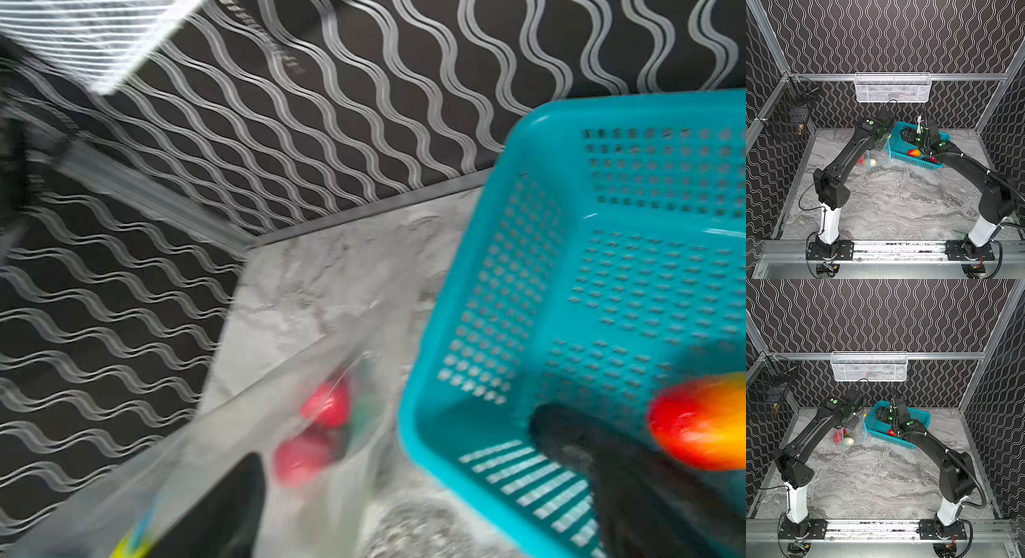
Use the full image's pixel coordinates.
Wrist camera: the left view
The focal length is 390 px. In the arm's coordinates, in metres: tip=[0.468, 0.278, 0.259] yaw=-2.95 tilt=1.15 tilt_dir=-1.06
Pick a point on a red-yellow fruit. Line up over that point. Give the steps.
Red-yellow fruit: at (737, 422)
Where the gripper would land: (627, 503)
Error right in the image ~ 0.074 m
Error up in the image ~ 0.034 m
Image right, in the arm's axes = (cos(yaw), sin(yaw)) = (cos(-2.95), sin(-2.95)) = (-0.982, -0.190)
Image up, in the arm's axes = (-sin(yaw), cos(yaw)) = (0.190, -0.982)
Move = error right * image right + error up * image up = 0.074 * (-0.982, -0.190) + 0.034 * (0.190, -0.982) = (-0.066, -0.047) m
Target = tip + move = (0.468, 0.278) + (-0.066, -0.047) = (0.402, 0.231) m
Distance to move = sqrt((-0.066)**2 + (-0.047)**2) = 0.081 m
Lined up to begin with (within 0.02 m)? 0.081 >= 0.02, so no
